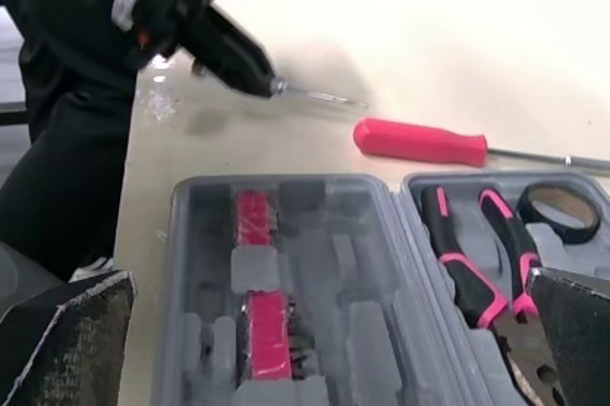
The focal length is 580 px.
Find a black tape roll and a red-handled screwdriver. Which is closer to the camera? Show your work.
Black tape roll: pixel (559, 205), depth ≈ 31.2 cm
Red-handled screwdriver: pixel (396, 139), depth ≈ 35.9 cm
Depths: 31.2 < 35.9
Closer to the camera: black tape roll
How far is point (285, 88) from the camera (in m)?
0.43
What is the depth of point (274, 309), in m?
0.25
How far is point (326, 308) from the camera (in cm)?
26.3
